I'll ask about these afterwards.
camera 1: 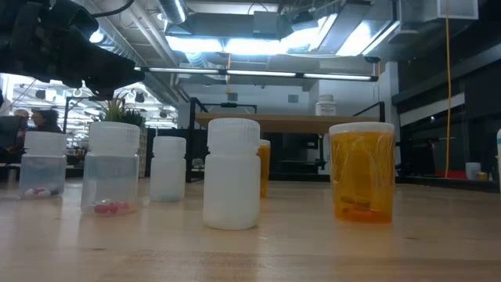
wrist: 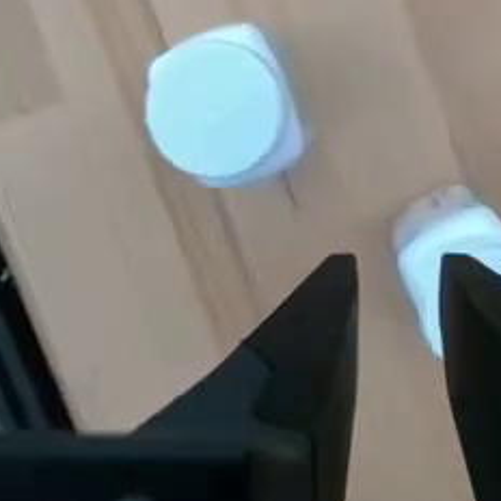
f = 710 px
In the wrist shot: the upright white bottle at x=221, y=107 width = 4 centimeters
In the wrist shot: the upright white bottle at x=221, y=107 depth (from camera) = 20 centimeters
